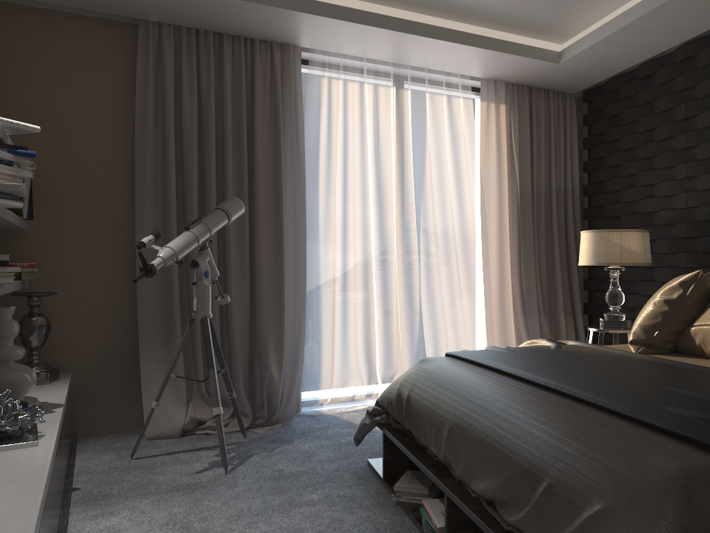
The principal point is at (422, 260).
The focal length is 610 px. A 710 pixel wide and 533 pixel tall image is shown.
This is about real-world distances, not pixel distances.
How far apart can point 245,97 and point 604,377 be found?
9.66 feet

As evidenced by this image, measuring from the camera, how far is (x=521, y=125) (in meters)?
5.03

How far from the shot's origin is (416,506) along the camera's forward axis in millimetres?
2495

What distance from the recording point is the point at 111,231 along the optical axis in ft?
12.1

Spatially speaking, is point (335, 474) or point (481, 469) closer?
point (481, 469)

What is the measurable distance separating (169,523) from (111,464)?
927mm

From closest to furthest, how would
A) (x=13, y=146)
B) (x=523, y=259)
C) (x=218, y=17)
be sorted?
1. (x=13, y=146)
2. (x=218, y=17)
3. (x=523, y=259)

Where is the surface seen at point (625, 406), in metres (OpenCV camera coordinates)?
(0.57, 0.41, 1.71)

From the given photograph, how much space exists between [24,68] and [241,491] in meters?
2.68

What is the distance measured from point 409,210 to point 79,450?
2566 millimetres

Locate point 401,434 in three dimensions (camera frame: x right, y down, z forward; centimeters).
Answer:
(-9, 77, 270)

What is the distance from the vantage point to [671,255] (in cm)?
423

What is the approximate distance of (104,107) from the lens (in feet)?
12.0

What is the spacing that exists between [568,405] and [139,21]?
11.2 feet

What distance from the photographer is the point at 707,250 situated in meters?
3.87

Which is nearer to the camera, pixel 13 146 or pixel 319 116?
pixel 13 146

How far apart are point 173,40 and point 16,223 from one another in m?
1.48

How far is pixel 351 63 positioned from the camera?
4338 millimetres

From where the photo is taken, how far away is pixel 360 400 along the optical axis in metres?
4.39

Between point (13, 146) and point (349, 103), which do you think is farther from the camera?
point (349, 103)

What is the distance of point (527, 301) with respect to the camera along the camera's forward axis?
4962mm

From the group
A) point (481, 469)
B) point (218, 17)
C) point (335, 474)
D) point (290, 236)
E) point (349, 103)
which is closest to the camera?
point (481, 469)

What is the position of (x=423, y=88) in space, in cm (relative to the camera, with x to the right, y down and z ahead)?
(2, -130, 461)
